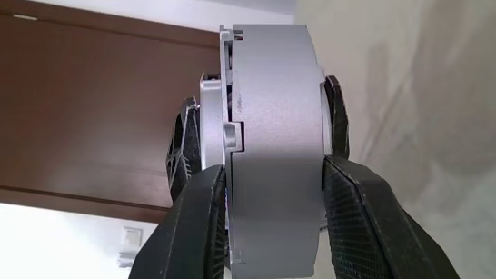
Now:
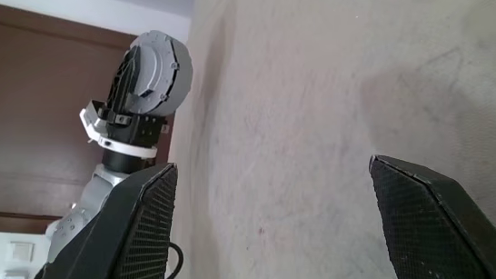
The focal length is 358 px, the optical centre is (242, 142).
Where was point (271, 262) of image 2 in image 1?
hidden
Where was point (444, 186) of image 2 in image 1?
on the gripper
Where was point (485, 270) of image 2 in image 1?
on the gripper
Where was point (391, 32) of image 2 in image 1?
out of view
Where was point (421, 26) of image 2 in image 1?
out of view
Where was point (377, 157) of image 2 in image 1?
on the gripper
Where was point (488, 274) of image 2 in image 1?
on the gripper
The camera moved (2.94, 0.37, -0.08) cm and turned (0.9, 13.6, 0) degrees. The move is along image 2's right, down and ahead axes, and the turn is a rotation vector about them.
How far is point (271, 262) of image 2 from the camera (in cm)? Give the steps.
Same point in image 1: hidden, so can't triangulate
Estimated depth ≈ 21.9 cm
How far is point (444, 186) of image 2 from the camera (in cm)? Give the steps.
Same point in image 1: it moves with the camera, so can't triangulate
Estimated depth ≈ 7.3 cm
